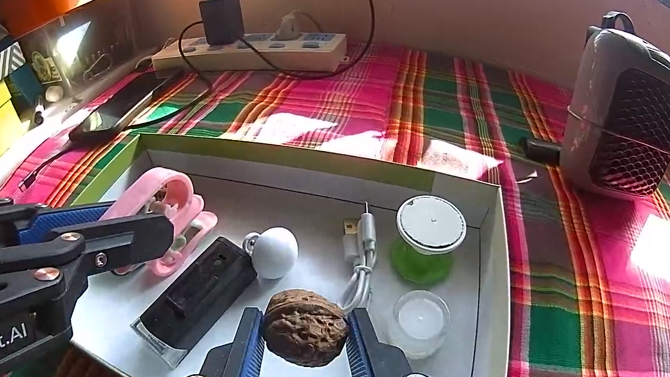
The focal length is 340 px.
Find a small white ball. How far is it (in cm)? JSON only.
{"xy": [274, 252], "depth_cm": 16.2}
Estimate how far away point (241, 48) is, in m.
0.361
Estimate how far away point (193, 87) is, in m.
0.358
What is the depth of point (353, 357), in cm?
10.2
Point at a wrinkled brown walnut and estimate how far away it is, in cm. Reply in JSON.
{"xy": [305, 330], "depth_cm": 10.4}
